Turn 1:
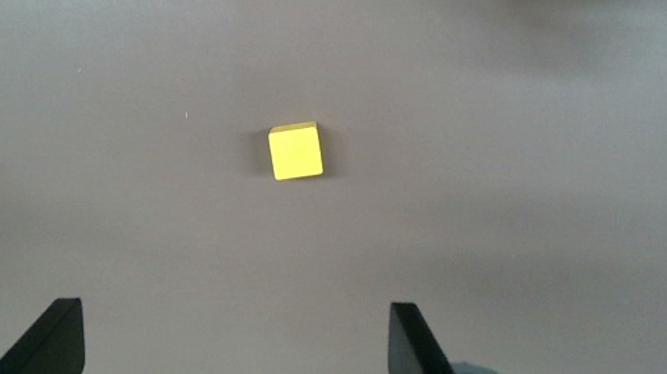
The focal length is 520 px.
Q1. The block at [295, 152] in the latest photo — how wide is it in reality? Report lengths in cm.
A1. ~5.3 cm

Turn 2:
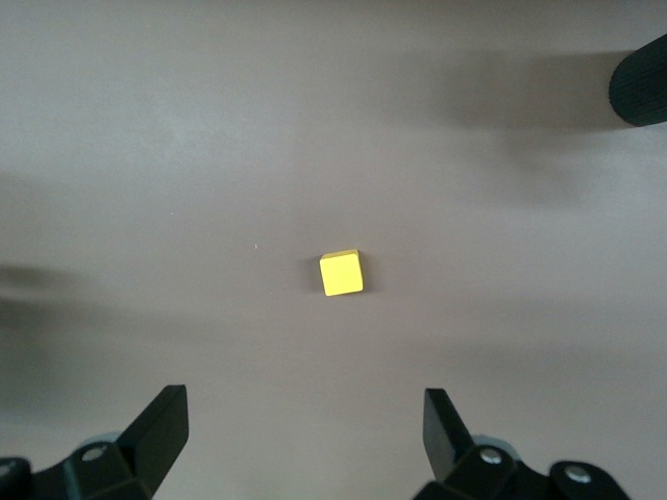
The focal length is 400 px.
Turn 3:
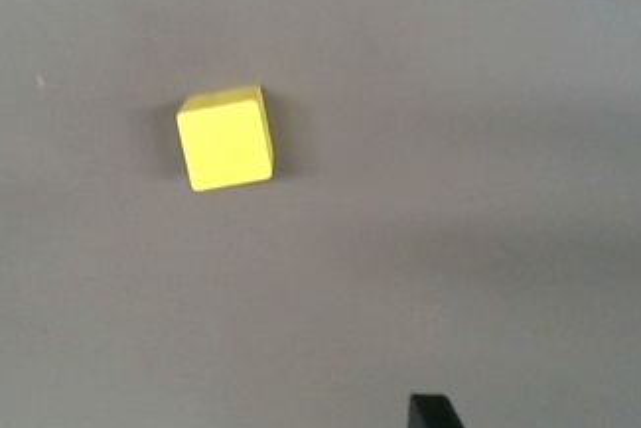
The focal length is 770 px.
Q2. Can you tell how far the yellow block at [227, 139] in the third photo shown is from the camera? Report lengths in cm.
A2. ~45.4 cm

